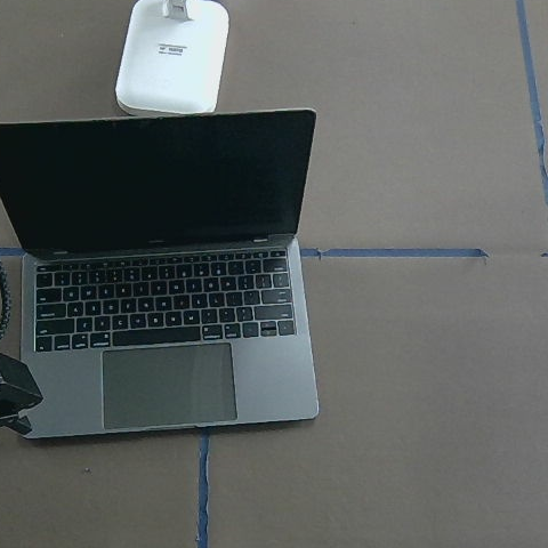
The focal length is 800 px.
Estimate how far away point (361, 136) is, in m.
0.955
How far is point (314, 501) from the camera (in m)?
0.797
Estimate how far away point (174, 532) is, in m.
0.789
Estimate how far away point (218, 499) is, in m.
0.797
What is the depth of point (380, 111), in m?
0.972
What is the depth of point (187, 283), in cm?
87.1
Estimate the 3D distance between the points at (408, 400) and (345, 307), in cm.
12.1
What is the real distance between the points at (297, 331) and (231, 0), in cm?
46.3
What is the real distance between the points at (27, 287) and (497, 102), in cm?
60.6
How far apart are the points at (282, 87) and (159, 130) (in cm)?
16.1
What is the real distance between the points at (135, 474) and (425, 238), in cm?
41.6
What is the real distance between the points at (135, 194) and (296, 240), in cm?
19.6
